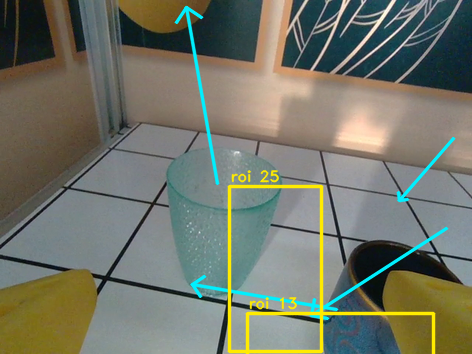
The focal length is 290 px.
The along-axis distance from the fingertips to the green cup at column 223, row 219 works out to 7 cm.
